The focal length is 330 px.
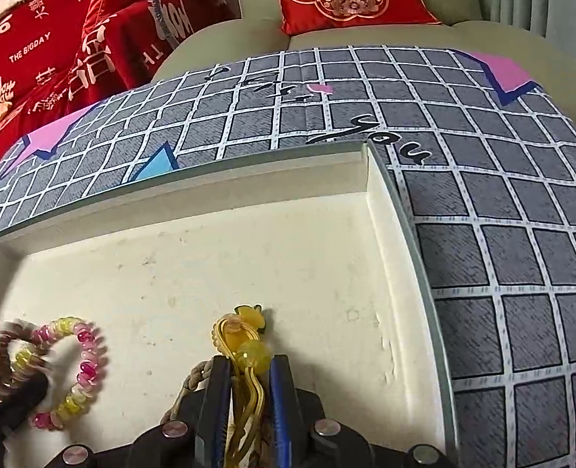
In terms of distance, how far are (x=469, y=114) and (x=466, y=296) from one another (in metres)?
0.169

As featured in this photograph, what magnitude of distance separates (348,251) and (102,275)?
0.140 meters

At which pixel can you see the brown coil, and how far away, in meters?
(5, 374), 0.111 meters

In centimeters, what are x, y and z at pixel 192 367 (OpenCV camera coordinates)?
(-4.1, 5.7, 12.8)

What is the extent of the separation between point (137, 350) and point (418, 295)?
0.126m

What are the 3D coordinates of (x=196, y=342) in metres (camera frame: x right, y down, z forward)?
(-0.041, 0.048, 0.136)

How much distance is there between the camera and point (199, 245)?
171 millimetres

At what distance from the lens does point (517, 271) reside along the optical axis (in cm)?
13.7

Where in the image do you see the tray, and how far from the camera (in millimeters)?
(388,220), 141 millimeters

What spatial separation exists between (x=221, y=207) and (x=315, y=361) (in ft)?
0.327

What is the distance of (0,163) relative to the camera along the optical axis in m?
0.360

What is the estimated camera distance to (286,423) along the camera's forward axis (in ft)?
0.238

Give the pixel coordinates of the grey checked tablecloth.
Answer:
(547, 294)

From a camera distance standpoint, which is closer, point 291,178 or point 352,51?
point 291,178

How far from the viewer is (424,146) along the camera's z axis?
20.0 cm

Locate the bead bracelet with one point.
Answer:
[86, 364]

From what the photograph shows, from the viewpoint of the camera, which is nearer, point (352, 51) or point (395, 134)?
point (395, 134)

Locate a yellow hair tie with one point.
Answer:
(243,347)

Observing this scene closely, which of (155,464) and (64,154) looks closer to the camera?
(155,464)

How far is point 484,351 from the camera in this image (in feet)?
0.382

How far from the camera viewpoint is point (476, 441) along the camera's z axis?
94 millimetres

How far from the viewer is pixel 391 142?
20.6 centimetres
